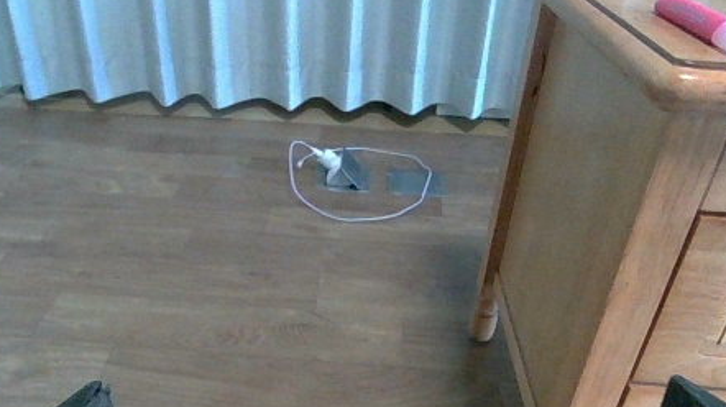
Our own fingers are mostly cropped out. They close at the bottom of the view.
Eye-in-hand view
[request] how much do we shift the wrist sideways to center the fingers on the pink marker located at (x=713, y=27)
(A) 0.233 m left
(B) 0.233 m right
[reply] B
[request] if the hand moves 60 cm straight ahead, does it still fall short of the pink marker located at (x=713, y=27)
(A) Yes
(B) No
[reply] B
